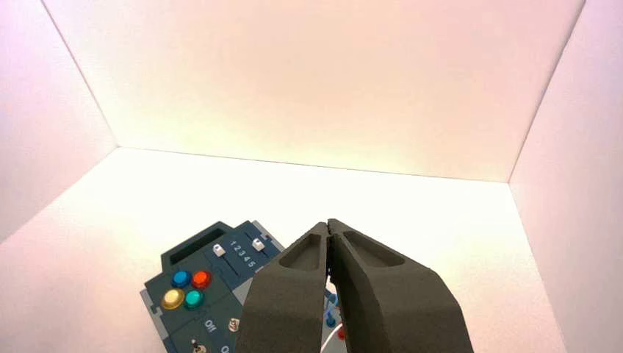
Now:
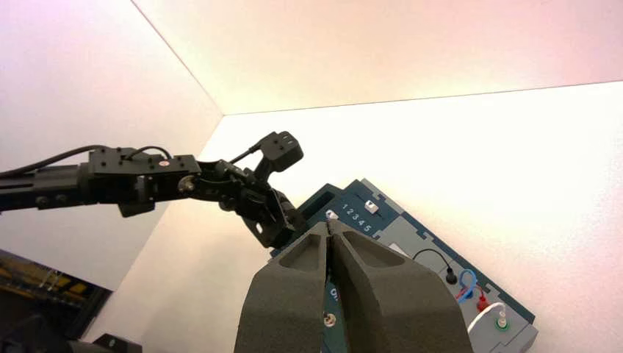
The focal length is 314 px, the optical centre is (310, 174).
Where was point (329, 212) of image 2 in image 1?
[216, 247]
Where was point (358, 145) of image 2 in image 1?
[254, 195]
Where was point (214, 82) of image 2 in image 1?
[118, 111]
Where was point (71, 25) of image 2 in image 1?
out of view
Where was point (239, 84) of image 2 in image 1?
[146, 119]
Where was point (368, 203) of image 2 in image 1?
[255, 241]
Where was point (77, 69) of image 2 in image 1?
out of view
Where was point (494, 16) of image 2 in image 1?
[371, 112]
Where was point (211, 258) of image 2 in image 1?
[63, 294]
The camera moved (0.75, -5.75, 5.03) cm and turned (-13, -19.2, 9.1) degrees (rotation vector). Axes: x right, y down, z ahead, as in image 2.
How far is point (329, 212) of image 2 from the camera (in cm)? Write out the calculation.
Match in image 1: (216, 247)
Lens distortion: small
Corrected for the turn = (216, 247) rotated by (13, 19.2, -9.1) degrees = (331, 178)
Parallax in y = 178 - 212 = -34 px
Pixels from centre = 178 - 174 = 4 px
Depth = (focal length × move down - pixels from centre × move ahead) / parallax = (314 × (-5.75) - 4 × 5.03) / (-34) = (-1805.5 - 20.12) / (-34) = -1825.62 / (-34) = 53.7 cm
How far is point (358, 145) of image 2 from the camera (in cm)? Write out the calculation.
Match in image 1: (254, 195)
Lens distortion: small
Corrected for the turn = (254, 195) rotated by (13, 19.2, -9.1) degrees = (358, 123)
Parallax in y = 123 - 145 = -22 px
Pixels from centre = 123 - 174 = -51 px
Depth = (focal length × move down - pixels from centre × move ahead) / parallax = (314 × (-5.75) - (-51) × 5.03) / (-22) = (-1805.5 - (-256.53)) / (-22) = -1548.97 / (-22) = 70.4 cm
